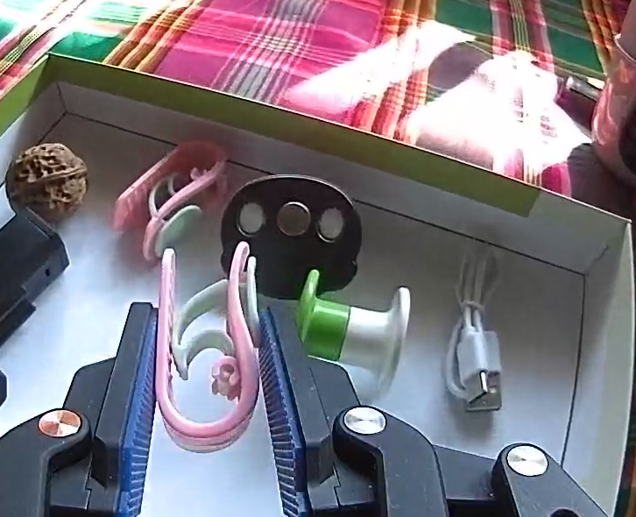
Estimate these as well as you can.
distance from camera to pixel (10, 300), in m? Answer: 0.151 m from the camera.
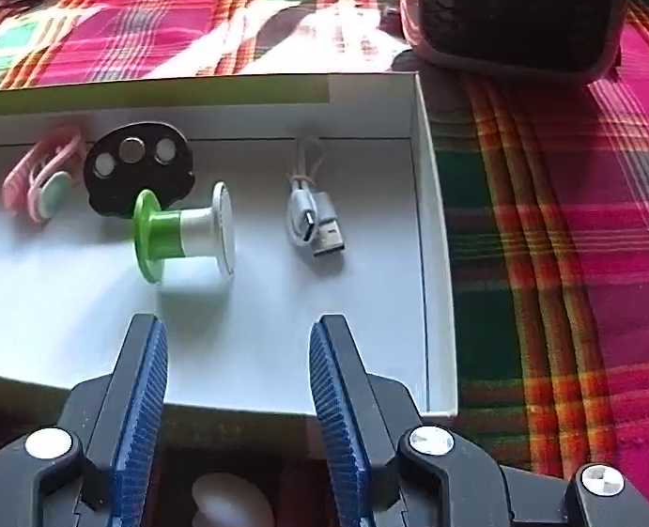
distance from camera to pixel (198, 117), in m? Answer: 0.242 m from the camera.
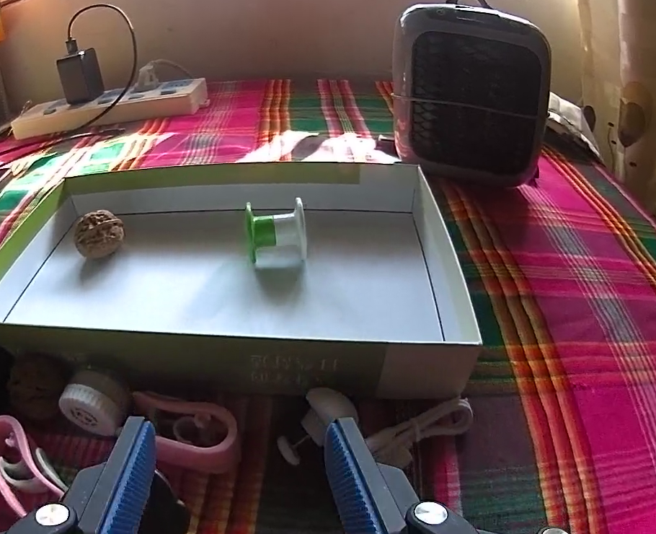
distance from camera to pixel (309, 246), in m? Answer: 0.257 m from the camera.
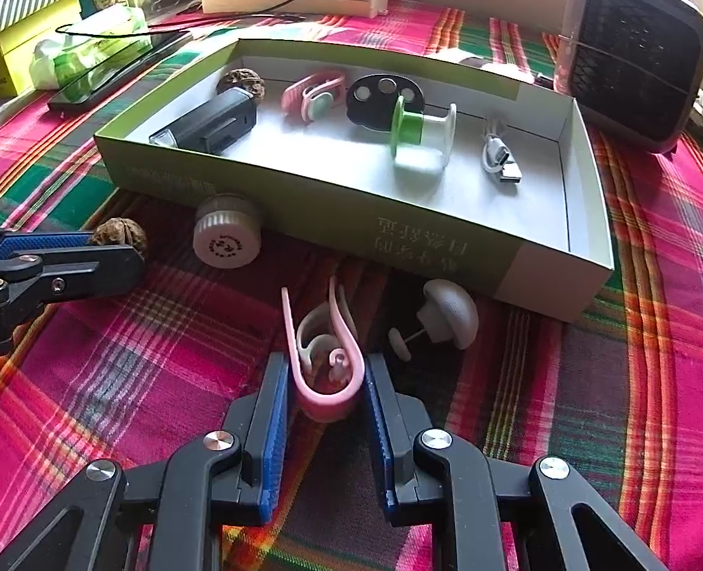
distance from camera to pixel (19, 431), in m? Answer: 0.104 m from the camera.
